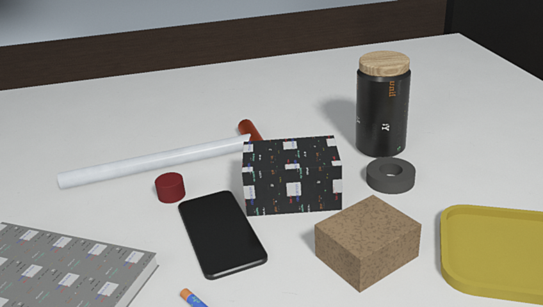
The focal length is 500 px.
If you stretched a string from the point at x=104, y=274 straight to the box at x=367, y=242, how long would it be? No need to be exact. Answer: They're about 29 centimetres apart.
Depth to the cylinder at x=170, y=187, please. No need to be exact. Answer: It's about 68 centimetres away.
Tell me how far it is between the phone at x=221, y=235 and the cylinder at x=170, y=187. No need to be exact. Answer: Straight line: 11 centimetres.
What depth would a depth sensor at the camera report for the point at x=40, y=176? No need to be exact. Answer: It's about 78 centimetres away.
